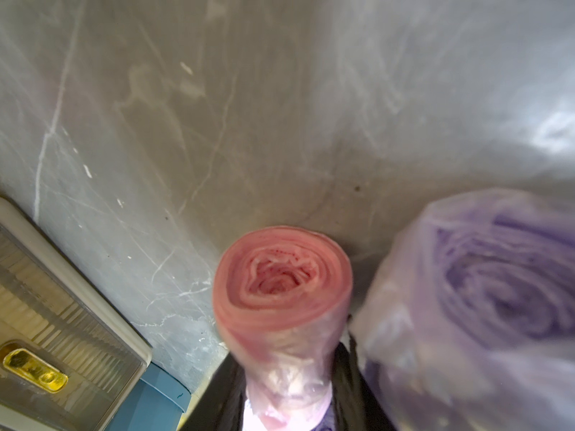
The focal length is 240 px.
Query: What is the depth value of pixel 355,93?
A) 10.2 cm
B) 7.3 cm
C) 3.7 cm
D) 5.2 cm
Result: D) 5.2 cm
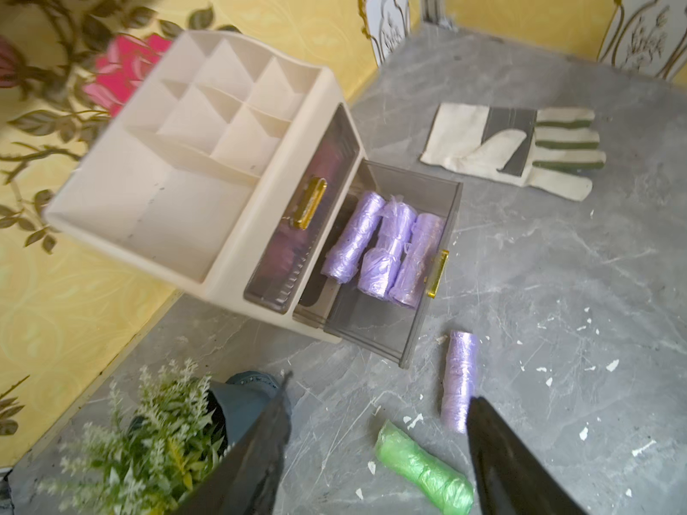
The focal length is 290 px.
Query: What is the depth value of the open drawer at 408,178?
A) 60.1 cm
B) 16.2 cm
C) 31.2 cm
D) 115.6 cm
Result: C) 31.2 cm
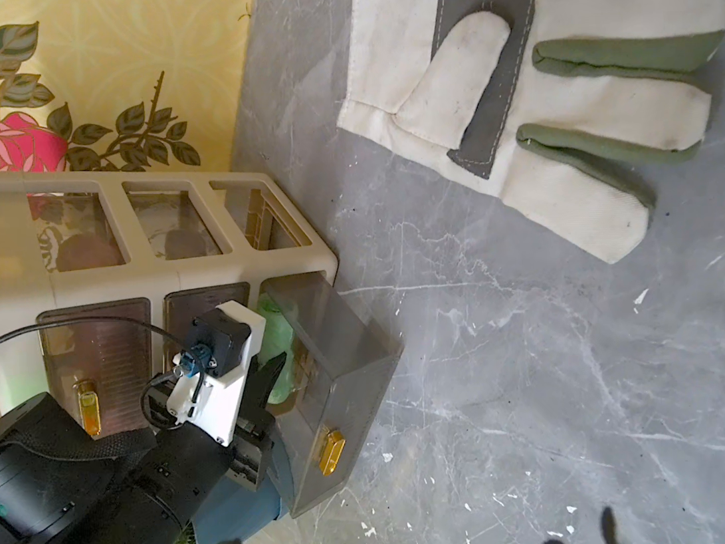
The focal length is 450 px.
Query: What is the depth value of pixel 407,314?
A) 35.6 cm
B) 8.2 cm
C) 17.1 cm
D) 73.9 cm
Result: A) 35.6 cm
